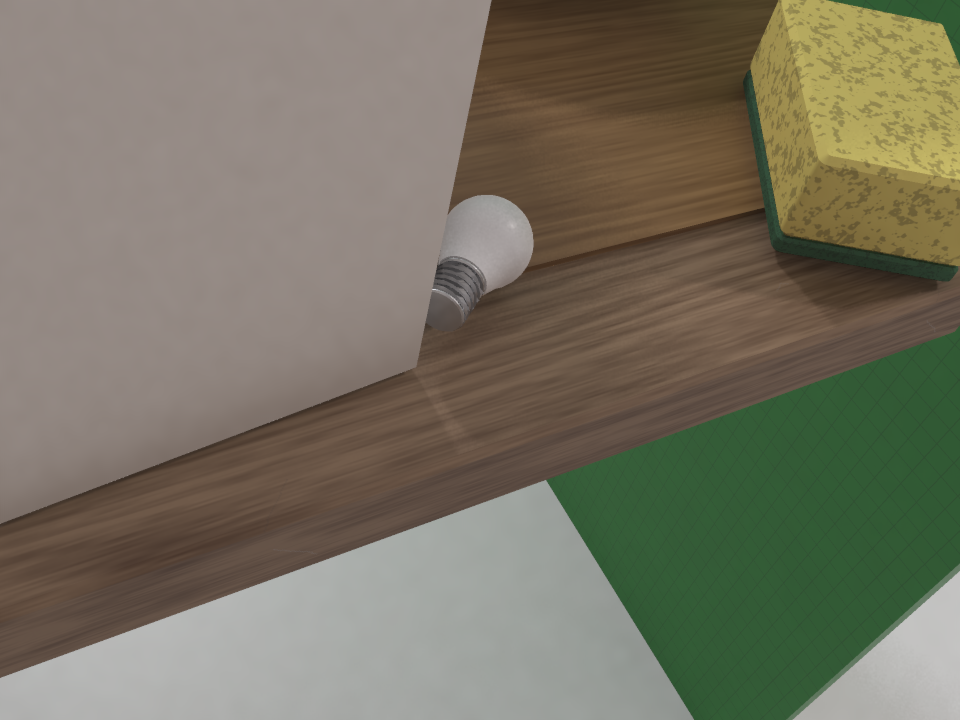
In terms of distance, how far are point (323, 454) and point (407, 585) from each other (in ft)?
2.868

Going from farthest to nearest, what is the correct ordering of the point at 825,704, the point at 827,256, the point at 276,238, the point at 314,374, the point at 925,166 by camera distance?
the point at 825,704 → the point at 827,256 → the point at 925,166 → the point at 314,374 → the point at 276,238

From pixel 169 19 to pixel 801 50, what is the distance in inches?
9.03

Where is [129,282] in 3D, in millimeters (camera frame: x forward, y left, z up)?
(182, 62, 14)

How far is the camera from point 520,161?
318 millimetres

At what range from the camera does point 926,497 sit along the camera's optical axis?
69.6 cm

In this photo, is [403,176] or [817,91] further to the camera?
[817,91]

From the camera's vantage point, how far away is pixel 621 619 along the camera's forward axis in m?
1.104

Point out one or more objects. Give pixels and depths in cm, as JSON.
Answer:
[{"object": "sponge", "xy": [858, 137], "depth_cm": 29.3}]

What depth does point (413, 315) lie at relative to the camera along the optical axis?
9.44 inches

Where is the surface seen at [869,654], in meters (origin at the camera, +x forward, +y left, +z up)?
(1.131, -0.432, -0.327)

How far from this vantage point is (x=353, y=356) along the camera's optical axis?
0.239 m

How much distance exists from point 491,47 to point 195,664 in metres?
0.806

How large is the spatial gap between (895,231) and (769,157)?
0.047 meters

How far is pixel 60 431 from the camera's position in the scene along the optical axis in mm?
201

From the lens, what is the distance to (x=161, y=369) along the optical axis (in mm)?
204

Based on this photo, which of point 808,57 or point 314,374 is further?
point 808,57

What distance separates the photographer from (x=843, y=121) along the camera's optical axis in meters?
0.297
